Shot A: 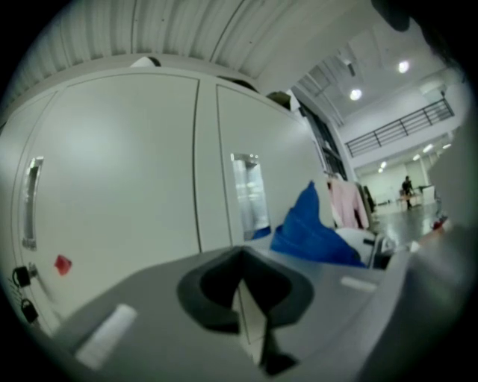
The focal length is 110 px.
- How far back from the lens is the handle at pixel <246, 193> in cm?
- ~13.3 centimeters
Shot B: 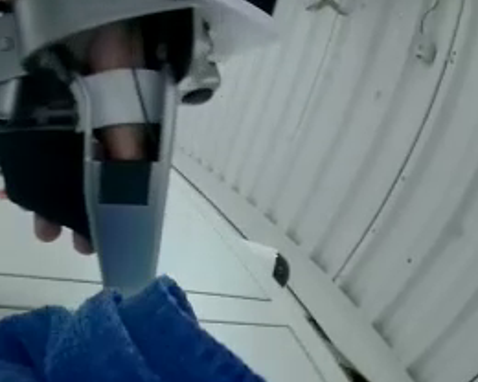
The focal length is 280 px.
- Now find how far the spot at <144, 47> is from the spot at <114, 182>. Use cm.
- ~5.4 centimeters
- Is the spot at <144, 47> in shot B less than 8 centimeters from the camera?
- no
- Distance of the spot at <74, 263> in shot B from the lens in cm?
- ~17.7 centimeters
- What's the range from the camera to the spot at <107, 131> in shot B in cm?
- ~10.0 centimeters
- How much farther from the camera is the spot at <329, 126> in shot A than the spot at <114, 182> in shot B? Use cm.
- 360.6 centimeters
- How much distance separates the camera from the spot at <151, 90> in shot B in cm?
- ~10.2 centimeters
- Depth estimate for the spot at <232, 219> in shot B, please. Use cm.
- ~195.8 centimeters
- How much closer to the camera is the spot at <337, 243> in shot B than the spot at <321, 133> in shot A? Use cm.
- 159.9 centimeters
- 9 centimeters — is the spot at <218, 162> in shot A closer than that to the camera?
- no
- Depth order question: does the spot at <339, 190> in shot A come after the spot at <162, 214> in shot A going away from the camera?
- yes
